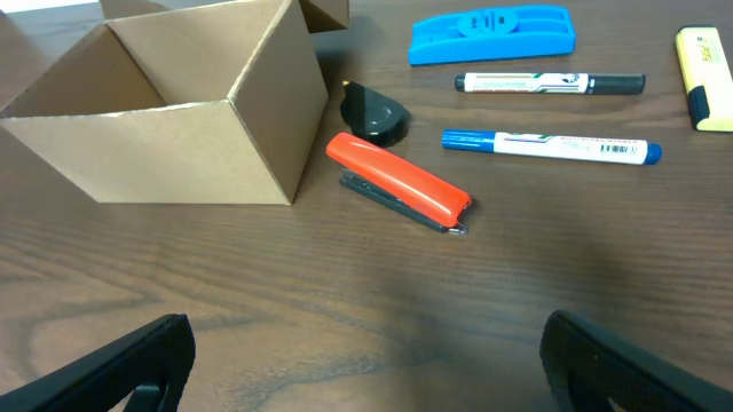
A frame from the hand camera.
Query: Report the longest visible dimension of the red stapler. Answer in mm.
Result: 101 millimeters.
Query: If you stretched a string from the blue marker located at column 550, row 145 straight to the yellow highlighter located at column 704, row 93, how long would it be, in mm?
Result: 114 millimeters.
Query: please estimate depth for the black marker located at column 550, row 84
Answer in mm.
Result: 292 millimeters.
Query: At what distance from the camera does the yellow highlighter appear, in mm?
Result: 254 millimeters.
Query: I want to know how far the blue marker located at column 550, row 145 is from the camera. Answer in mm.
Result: 253 millimeters.
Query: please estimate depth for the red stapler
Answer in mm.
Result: 234 millimeters.
